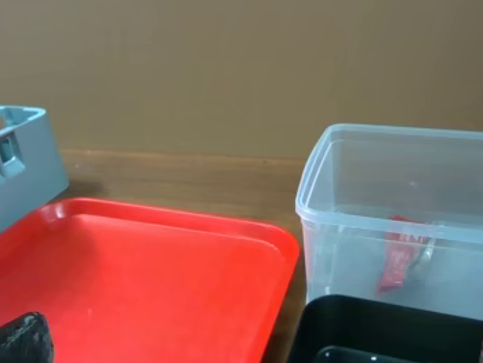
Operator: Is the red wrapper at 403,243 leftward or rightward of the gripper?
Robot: Right, that's it.
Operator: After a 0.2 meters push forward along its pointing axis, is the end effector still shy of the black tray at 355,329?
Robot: no
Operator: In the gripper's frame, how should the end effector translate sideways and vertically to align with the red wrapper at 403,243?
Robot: Move 8.7 centimeters right and 9.0 centimeters down.
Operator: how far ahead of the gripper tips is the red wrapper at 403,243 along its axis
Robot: Something like 17.0 centimeters.
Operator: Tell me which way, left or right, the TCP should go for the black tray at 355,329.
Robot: Pretty sure it's right.
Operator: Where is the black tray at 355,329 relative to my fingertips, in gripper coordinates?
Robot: It's 6.3 centimeters right, 16.4 centimeters down and 17.2 centimeters forward.
